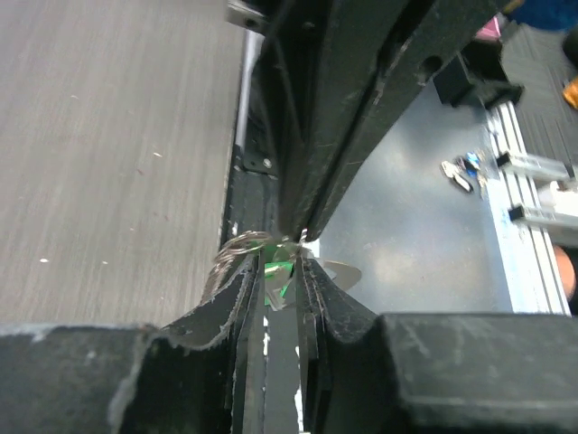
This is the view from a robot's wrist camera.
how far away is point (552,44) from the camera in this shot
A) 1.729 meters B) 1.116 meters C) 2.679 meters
C) 2.679 meters
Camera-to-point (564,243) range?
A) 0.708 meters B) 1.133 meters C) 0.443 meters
A) 0.708 meters
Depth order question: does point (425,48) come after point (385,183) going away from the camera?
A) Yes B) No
B) No
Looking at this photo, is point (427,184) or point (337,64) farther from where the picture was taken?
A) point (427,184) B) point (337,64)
A) point (427,184)
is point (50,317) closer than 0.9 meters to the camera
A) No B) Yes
B) Yes
